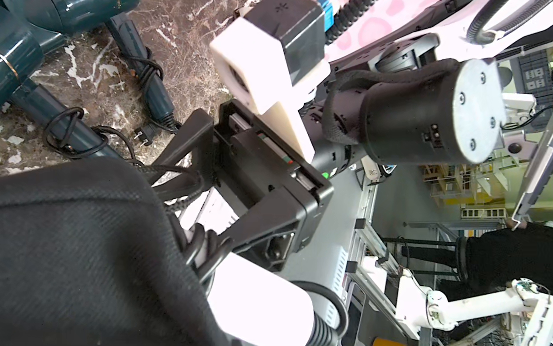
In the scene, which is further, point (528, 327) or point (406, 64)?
point (528, 327)

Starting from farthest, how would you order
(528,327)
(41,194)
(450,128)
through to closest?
(528,327) → (450,128) → (41,194)

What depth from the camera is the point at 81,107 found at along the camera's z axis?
1.043 ft

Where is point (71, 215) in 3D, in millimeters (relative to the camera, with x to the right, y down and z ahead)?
(-56, 11, 75)

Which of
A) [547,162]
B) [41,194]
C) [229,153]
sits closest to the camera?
[41,194]

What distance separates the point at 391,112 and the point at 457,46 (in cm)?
15.5

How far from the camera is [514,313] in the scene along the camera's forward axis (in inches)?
39.76

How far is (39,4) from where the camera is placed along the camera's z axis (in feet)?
0.914

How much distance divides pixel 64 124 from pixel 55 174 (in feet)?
0.934

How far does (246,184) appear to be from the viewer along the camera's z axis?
21.0 cm

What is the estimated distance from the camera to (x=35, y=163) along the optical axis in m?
0.303

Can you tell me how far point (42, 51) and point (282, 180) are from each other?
30.1 cm

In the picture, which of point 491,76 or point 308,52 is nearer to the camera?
point 308,52

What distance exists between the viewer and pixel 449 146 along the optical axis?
0.195m

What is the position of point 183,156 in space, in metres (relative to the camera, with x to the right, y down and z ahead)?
(-0.064, -0.011, 0.198)

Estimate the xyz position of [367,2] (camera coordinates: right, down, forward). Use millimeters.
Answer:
(43, -79, 165)

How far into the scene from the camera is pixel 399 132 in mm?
212

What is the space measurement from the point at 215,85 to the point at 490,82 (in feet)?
1.347

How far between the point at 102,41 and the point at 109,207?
1.296 ft

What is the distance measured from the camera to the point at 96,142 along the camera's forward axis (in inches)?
12.88

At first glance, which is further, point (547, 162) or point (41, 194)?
point (547, 162)

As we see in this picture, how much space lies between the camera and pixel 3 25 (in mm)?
244

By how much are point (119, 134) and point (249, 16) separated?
11.26 inches
